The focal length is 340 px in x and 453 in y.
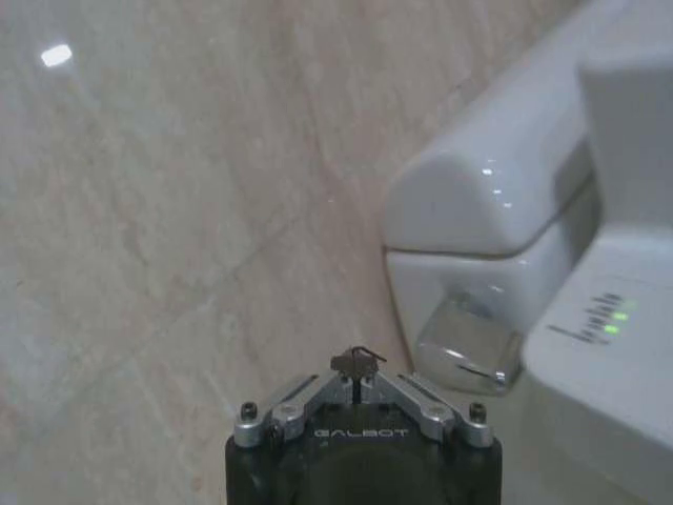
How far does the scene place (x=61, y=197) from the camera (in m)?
0.286

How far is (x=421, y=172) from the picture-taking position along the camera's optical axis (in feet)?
0.951

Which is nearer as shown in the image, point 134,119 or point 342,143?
point 134,119

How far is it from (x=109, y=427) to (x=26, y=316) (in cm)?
9.4

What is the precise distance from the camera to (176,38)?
34.0 centimetres

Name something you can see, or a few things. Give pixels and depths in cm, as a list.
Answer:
- tank [494, 199]: 23.7 cm

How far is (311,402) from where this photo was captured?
0.138 meters

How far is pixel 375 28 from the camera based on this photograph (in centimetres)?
40.8

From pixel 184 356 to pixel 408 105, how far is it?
1.073 ft

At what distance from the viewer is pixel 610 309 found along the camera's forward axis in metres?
0.172

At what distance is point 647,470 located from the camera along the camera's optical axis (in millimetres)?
137

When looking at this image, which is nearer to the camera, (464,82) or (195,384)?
(195,384)

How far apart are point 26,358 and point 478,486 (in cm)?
33.9

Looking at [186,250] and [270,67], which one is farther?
[270,67]

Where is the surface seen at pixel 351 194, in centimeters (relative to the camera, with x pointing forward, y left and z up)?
(38.9, -1.4, 5.4)

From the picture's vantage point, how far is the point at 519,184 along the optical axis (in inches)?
9.34

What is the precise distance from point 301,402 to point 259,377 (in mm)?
232

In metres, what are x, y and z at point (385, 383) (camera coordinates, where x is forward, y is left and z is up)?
(0.160, -0.021, -0.044)
